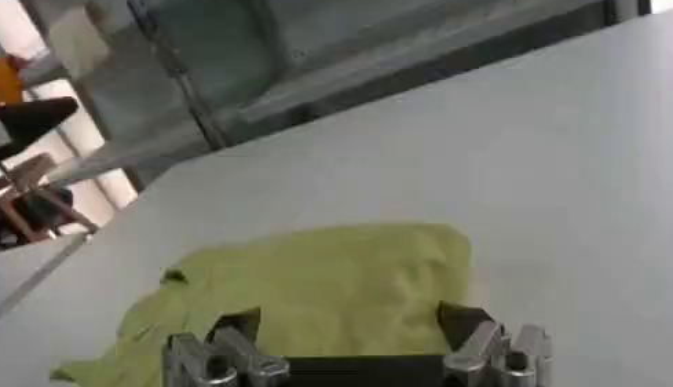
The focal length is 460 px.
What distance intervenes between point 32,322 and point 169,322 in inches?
10.68

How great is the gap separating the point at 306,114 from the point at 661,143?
1342 mm

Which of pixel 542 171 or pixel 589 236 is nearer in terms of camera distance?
pixel 589 236

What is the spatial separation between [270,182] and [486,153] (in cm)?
25.5

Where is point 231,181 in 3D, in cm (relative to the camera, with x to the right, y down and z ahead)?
(-13.6, -1.6, 59.8)

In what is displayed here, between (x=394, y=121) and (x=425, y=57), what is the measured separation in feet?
1.895

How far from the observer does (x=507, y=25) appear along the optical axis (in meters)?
0.944

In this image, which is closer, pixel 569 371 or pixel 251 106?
pixel 569 371

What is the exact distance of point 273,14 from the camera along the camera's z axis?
4.854 ft

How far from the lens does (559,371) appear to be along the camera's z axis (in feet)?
0.625

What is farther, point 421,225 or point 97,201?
point 97,201

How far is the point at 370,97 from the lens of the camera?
1.480 metres

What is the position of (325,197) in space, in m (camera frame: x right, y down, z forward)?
(-0.010, 0.004, 0.433)

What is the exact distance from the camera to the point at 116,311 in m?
0.425

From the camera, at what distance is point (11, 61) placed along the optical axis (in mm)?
1529

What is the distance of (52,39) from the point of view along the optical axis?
4.439 feet

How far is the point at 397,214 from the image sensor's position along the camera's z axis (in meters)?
0.353
